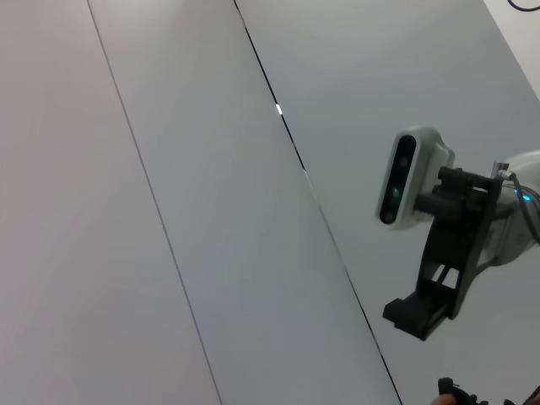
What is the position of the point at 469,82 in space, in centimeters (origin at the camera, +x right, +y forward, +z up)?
(30.5, 77.1, 18.2)

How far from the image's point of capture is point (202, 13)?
34.87 inches

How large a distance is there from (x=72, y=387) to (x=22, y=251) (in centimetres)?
12.8

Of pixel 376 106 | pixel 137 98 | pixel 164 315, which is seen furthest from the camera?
pixel 376 106

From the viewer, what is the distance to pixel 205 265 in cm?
64.9

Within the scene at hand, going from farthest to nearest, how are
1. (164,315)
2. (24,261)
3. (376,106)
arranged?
1. (376,106)
2. (164,315)
3. (24,261)

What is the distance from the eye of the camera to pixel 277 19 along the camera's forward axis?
2.989ft

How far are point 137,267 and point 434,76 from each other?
52.8 centimetres

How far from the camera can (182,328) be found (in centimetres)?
57.5

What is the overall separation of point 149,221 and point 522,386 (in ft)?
1.995

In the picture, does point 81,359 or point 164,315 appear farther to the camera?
point 164,315

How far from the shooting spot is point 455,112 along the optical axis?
0.784m

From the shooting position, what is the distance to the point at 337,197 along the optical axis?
2.963 feet

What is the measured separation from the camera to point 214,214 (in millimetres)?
702

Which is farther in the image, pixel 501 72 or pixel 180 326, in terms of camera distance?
pixel 501 72

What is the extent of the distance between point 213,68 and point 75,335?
51.4cm

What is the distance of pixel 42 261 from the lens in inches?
18.83

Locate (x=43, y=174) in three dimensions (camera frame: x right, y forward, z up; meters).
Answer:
(-0.221, 0.518, 0.031)

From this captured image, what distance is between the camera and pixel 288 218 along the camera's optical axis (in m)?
0.843

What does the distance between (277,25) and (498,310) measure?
59.6 centimetres

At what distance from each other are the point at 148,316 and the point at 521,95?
598mm

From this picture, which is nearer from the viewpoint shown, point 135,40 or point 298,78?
point 135,40

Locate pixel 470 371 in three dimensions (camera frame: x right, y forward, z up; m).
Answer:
(0.327, 0.824, -0.266)
